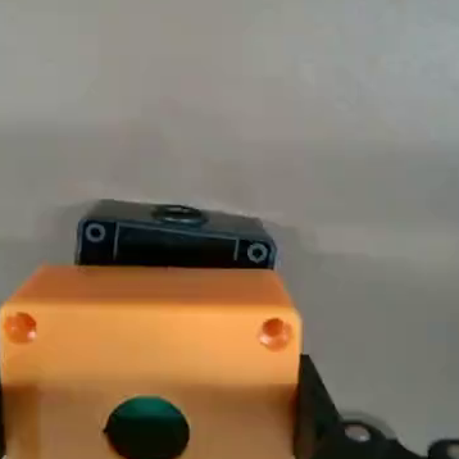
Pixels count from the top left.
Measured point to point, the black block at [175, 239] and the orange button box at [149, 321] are 2 inches apart.
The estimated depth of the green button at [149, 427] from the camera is 5 inches.
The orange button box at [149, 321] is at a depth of 5 inches.
